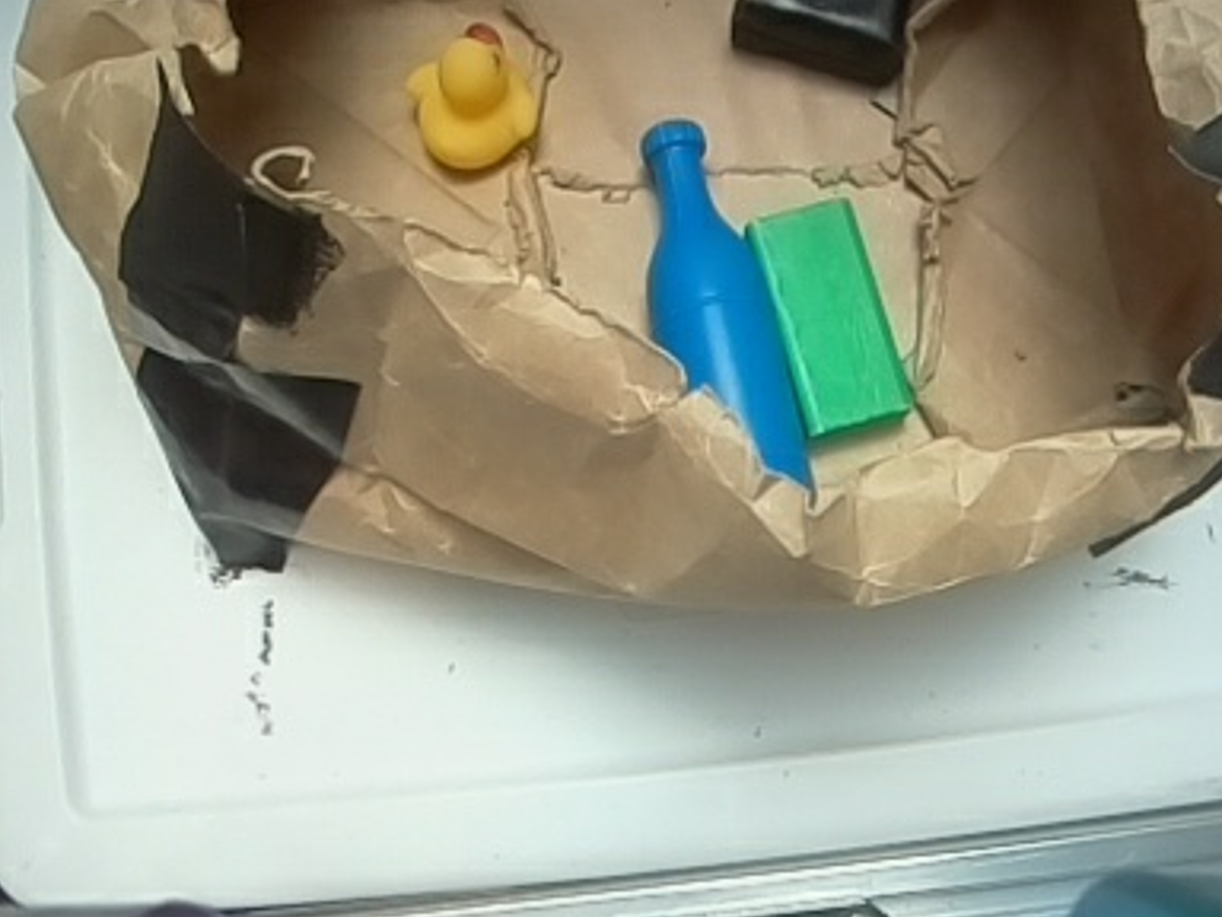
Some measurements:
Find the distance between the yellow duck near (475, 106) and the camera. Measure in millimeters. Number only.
276

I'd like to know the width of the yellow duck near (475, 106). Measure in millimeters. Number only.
31

